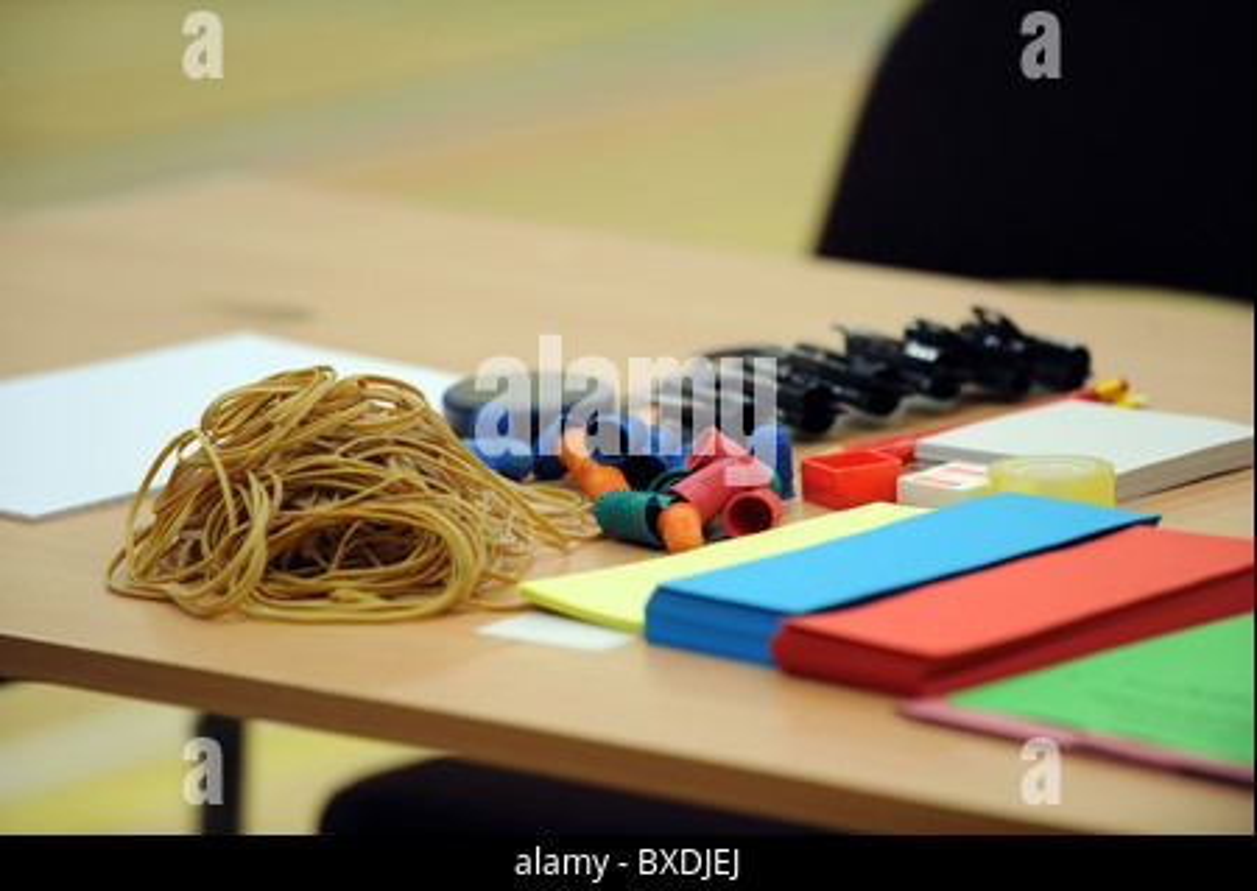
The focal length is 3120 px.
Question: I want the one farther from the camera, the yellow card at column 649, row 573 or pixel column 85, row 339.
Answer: pixel column 85, row 339

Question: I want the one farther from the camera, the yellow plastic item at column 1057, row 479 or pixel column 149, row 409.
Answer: pixel column 149, row 409

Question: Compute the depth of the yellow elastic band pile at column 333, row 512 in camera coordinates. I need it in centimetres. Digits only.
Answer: 119.3

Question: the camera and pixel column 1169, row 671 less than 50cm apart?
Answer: no

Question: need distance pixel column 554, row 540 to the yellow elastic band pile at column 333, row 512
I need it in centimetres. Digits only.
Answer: 10.7

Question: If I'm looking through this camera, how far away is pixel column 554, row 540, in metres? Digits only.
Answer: 1.259

